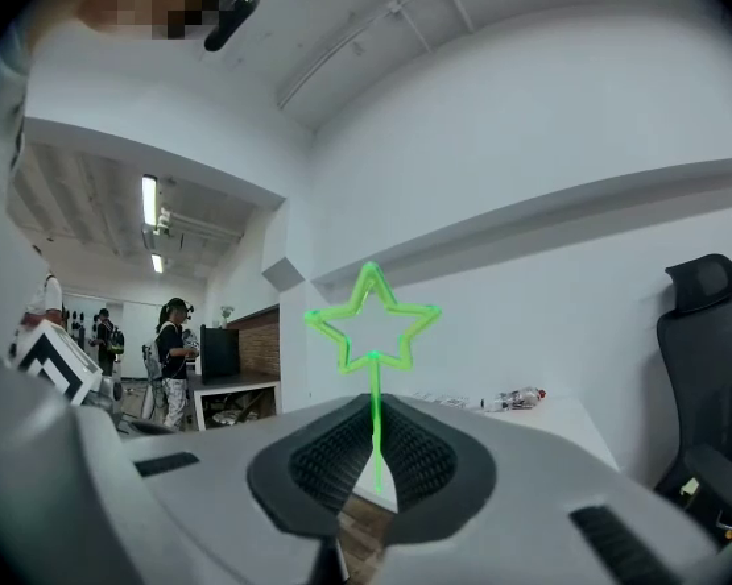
### Compute the norm of the vector from the spot at pixel x=301, y=322 to the bright green star stick at x=375, y=324. Use cm. Roughly is fine. Digits only.
50

### Please tell me the depth of the bright green star stick at x=375, y=324 as seen from the camera. Use cm. Roughly is fine. Digits only.
110

### Between the spot at pixel x=343, y=326 and the spot at pixel x=333, y=289, how far is it? Use cm. Roughly is fine. Digits only.
29

### For this image, determine the depth of the spot at pixel x=497, y=290. Use cm. Roughly is fine. Digits only.
72

### Compared with the spot at pixel x=301, y=322, is the spot at pixel x=373, y=345 farther from the camera?
No.

